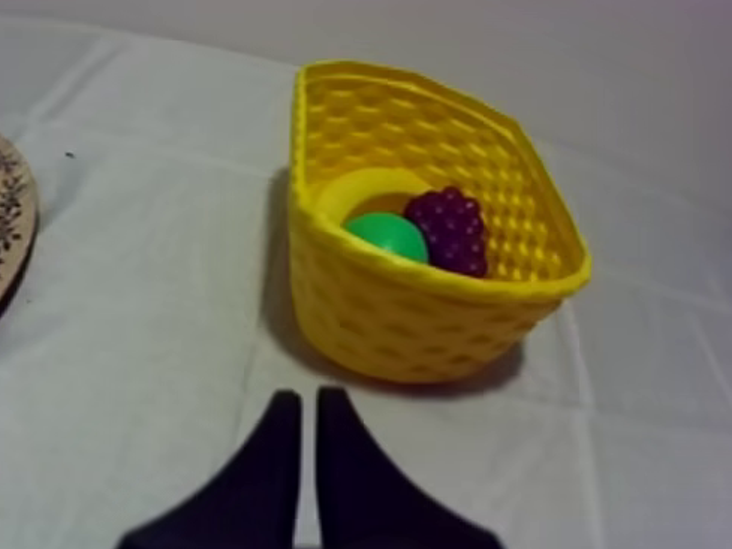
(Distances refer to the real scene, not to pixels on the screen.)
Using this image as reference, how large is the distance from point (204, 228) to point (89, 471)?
0.191 m

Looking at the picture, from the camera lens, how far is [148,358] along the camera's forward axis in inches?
11.91

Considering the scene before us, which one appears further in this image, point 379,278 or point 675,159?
point 675,159

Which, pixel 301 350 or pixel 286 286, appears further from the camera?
pixel 286 286

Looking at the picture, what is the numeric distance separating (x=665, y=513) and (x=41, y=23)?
0.746 metres

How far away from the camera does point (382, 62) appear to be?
1.970 feet

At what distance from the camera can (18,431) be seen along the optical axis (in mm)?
246

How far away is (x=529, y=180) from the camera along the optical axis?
1.295ft

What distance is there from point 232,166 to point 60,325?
0.199 metres

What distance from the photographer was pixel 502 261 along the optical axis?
400mm

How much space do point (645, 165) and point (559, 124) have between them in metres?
0.141

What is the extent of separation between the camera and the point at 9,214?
32.7cm

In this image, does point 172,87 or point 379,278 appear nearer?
point 379,278

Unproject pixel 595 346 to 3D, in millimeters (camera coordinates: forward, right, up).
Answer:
(424, 177, -55)

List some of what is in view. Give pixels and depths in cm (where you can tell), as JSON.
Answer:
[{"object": "pear", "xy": [382, 235]}, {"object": "yellow basket", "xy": [442, 314], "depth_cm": 28.2}]

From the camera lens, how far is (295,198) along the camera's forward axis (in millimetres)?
277

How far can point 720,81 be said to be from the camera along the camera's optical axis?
0.607 m

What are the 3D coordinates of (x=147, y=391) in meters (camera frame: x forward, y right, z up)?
(0.288, -0.115, -0.062)
